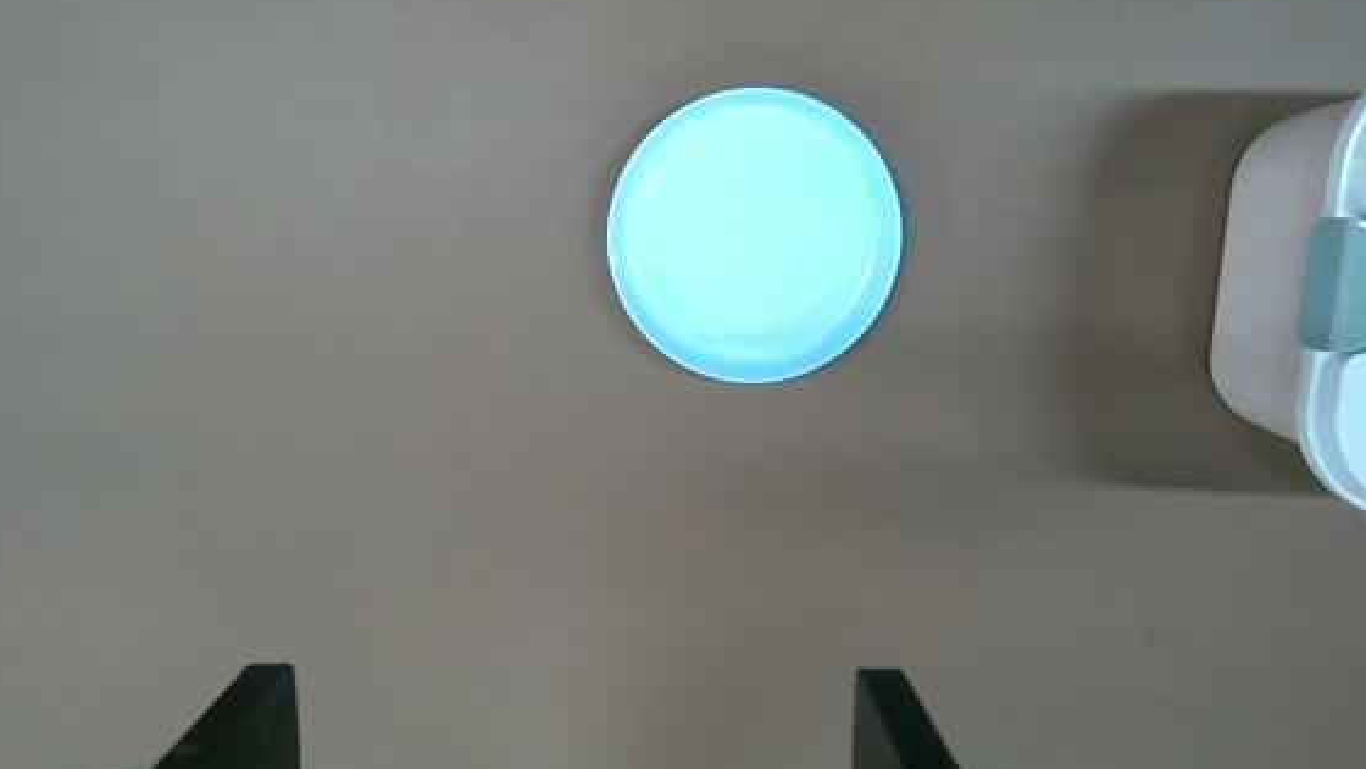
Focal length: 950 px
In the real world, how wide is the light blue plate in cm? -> Approximately 18.5 cm.
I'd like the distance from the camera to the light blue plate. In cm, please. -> Approximately 61.1 cm.
